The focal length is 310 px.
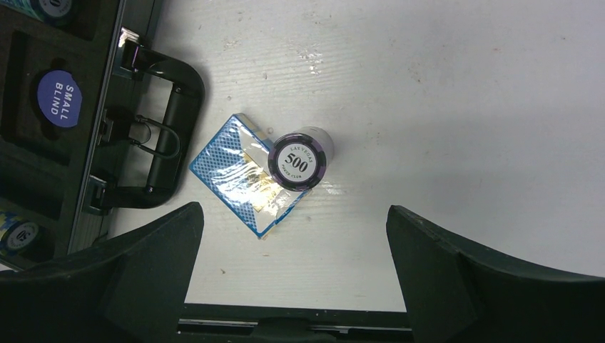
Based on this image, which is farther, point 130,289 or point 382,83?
point 382,83

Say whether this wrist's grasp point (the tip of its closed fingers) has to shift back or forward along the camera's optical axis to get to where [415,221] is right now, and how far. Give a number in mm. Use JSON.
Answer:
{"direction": "back", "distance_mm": 33}

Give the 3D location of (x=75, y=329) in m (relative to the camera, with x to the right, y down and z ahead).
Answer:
(-0.047, 0.033, 0.064)

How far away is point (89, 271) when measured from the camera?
69mm

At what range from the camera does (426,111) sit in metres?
0.252

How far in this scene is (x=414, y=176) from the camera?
264 mm

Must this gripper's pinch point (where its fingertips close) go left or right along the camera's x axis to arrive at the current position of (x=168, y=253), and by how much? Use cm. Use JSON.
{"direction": "left", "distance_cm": 4.4}

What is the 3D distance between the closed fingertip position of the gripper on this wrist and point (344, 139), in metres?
0.133

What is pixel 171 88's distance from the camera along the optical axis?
27.9 centimetres

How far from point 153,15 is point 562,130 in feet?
1.119

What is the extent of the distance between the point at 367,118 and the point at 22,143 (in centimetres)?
29.5

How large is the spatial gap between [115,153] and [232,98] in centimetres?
11.5

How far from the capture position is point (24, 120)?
10.39 inches

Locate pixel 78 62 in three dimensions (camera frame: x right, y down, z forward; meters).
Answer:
(-0.175, -0.086, 0.242)

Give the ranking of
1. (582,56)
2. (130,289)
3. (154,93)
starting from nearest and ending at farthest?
(130,289) → (582,56) → (154,93)

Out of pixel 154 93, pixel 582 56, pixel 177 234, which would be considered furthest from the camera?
pixel 154 93

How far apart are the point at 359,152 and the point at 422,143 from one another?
0.052 metres

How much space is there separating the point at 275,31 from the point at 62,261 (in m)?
0.232

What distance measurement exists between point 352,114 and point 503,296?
0.210 metres

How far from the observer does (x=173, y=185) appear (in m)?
0.287

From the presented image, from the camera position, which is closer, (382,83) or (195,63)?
(382,83)

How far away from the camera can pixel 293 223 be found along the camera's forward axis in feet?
0.951

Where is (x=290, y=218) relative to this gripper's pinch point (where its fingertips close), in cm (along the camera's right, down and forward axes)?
(-0.6, 2.6, 14.0)

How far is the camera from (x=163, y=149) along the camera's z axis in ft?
0.886

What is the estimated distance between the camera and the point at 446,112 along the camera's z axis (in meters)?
0.250

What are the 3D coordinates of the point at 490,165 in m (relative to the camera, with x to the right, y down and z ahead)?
(0.156, -0.005, 0.252)

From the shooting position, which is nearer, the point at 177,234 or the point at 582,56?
the point at 177,234
